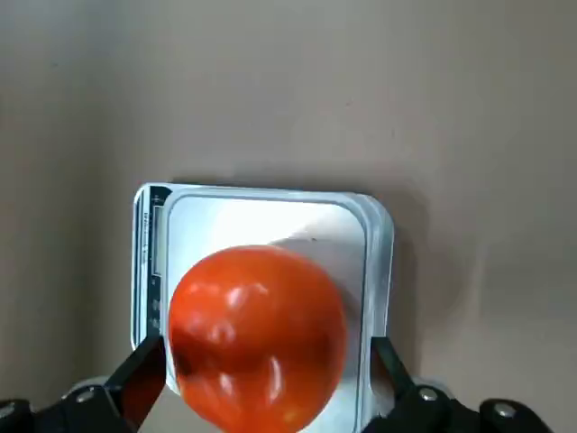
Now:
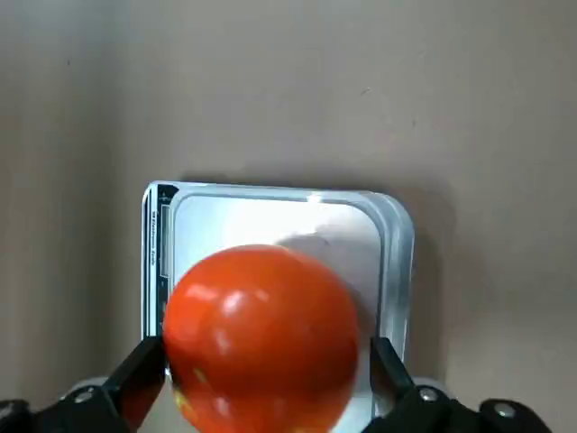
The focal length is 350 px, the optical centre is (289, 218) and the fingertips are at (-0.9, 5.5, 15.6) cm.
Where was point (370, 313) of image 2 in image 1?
[355, 304]
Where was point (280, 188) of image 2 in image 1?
[271, 190]
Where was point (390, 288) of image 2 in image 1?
[373, 281]
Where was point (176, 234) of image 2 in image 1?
[170, 234]
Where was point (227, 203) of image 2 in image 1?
[221, 204]
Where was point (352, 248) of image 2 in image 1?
[338, 245]
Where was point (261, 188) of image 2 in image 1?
[253, 189]
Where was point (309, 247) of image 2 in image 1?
[299, 245]
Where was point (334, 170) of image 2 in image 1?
[319, 174]
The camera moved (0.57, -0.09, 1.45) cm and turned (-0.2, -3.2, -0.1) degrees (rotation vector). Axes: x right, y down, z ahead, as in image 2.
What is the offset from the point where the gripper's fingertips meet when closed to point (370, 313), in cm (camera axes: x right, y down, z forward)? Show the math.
In image 1: (355, 304)
Lens distortion: small
Corrected for the turn = (355, 304) rotated by (0.2, 3.2, 0.1) degrees = (375, 304)
Shift in y = 304 - 313 = -9 px, too small to triangulate
Estimated depth ≈ 16.3 cm
Right of the camera = (x - centre x) × depth / focal length = (370 - 289) × 16.3 / 350 = 3.8 cm
Down from the camera = (y - centre y) × depth / focal length = (313 - 218) × 16.3 / 350 = 4.4 cm
Offset = (right, down, depth) - fingertips = (3.8, 4.4, 16.3) - (-0.9, 5.5, 15.6) = (4.7, -1.1, 0.7) cm
Between the fingers? maybe
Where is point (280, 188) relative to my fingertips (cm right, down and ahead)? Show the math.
In image 1: (271, 190)
Lens distortion: small
Corrected for the turn = (271, 190) rotated by (0.2, 3.2, 0.1) degrees = (291, 189)
Shift in x = 291 - 280 = 11 px
Pixels from centre = 291 - 289 = 2 px
Depth = (focal length × move right - pixels from centre × move ahead) / shift = (350 × 0.57 - 2 × 1.45) / 11 = (199.5 - 2.9) / 11 = 196.6 / 11 = 17.9 cm
Right of the camera = (x - centre x) × depth / focal length = (280 - 289) × 17.9 / 350 = -0.5 cm
Down from the camera = (y - centre y) × depth / focal length = (188 - 218) × 17.9 / 350 = -1.5 cm
Offset = (right, down, depth) - fingertips = (-0.5, -1.5, 17.9) - (-0.9, 5.5, 15.6) = (0.4, -7.0, 2.3) cm
Between the fingers? no
